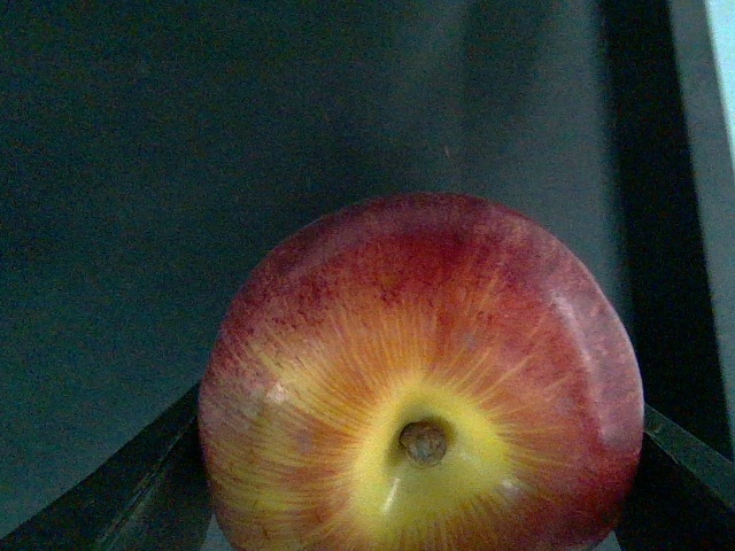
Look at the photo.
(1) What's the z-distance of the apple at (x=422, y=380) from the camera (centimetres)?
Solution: 6.5
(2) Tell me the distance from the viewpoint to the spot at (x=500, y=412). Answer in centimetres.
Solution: 6.4
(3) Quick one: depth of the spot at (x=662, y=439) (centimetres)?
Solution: 7.4
